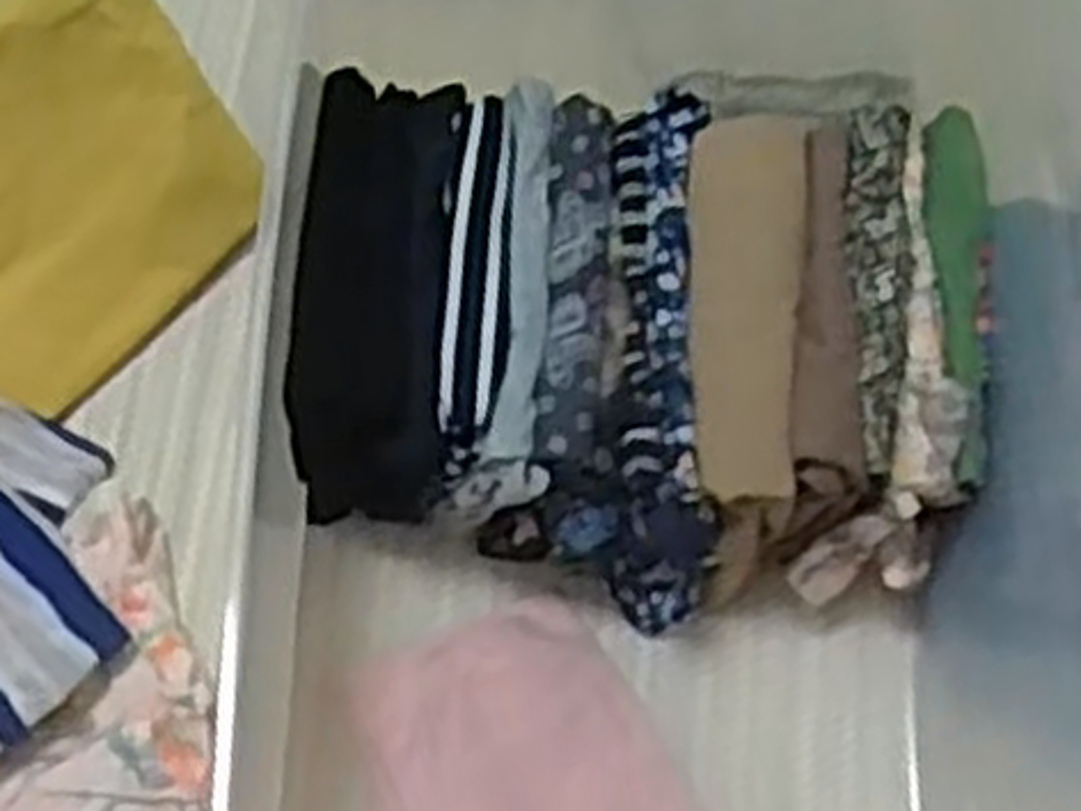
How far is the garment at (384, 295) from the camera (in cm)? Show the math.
Edge pixels: (353, 67), (324, 523)
Real size: about 23.7 cm
Size in the image = sqrt((353 - 324)^2 + (523 - 67)^2) = 457 px
Focal length: about 1780 px
Distance from the camera = focal length * real size / size in the image = 1780 * 23.7 / 457 = 92.3 cm
